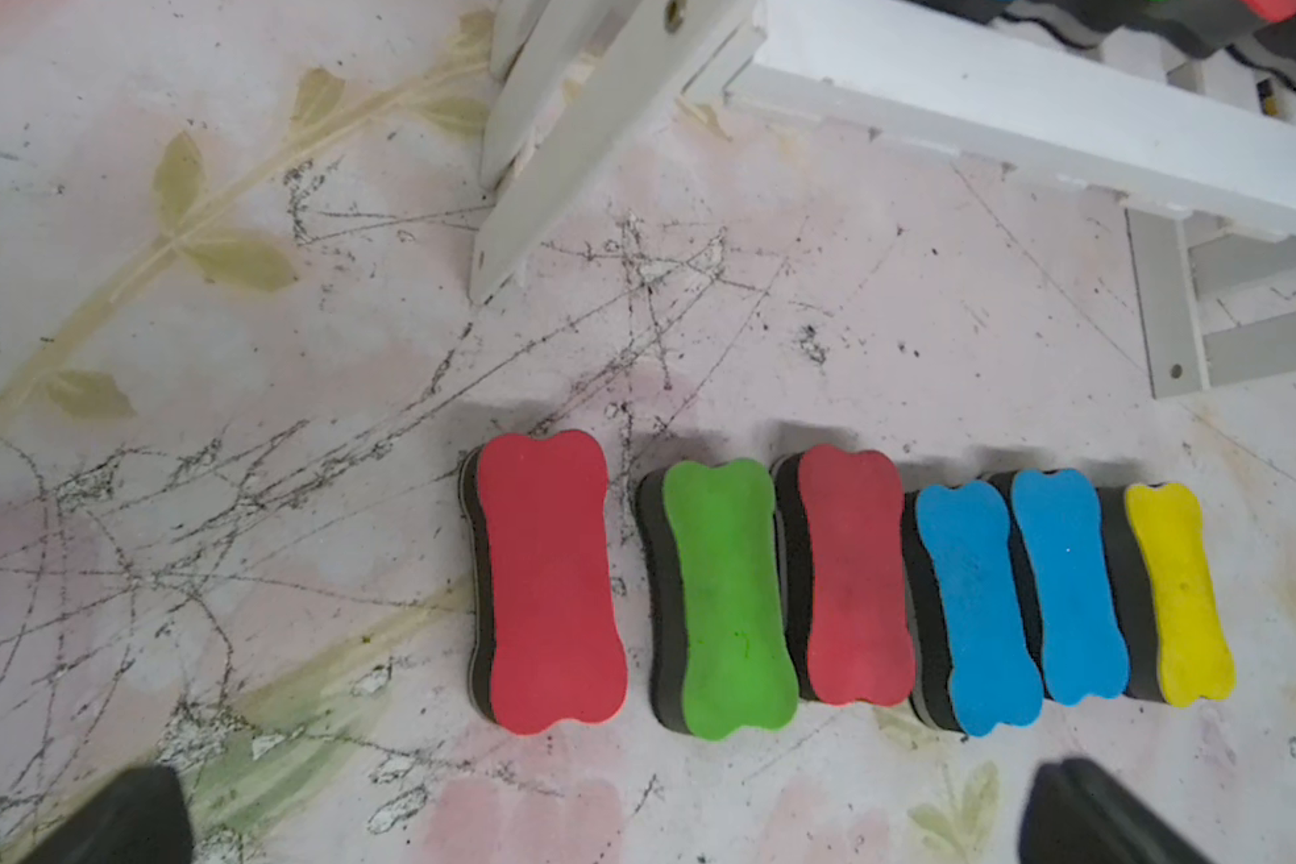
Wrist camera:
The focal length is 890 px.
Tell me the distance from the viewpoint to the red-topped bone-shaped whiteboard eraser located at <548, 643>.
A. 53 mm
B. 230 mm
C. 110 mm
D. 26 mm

B

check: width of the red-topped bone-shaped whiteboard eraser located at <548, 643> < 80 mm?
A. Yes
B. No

A

